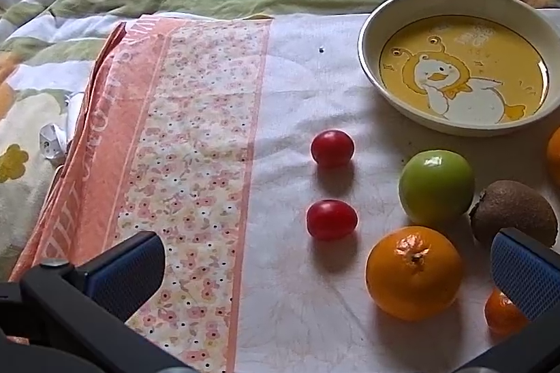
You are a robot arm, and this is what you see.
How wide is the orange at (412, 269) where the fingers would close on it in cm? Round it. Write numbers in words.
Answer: Six centimetres
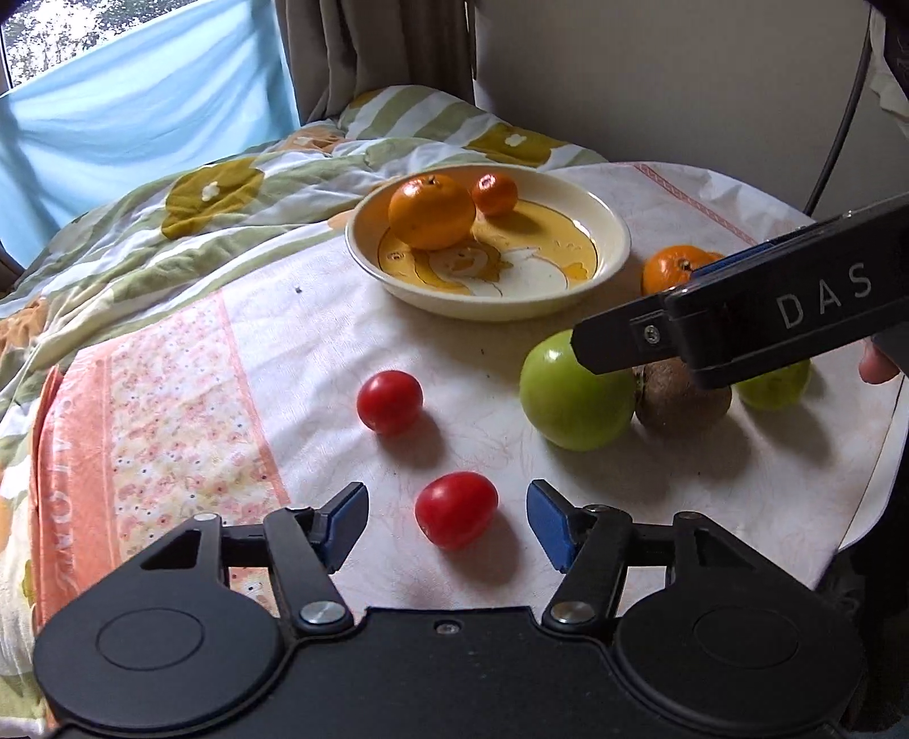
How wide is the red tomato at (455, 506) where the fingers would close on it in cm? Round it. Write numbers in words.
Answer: Three centimetres
